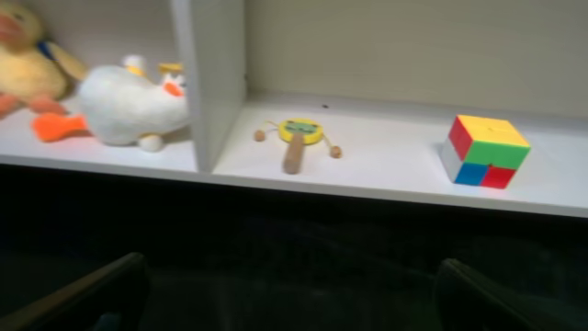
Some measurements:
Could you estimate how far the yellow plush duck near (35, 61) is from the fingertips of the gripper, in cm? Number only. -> 41.7
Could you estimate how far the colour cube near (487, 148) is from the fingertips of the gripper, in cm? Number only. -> 24.1
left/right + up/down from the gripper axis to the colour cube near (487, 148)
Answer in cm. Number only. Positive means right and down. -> [16.7, 3.5]
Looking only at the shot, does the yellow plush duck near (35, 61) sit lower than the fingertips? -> no
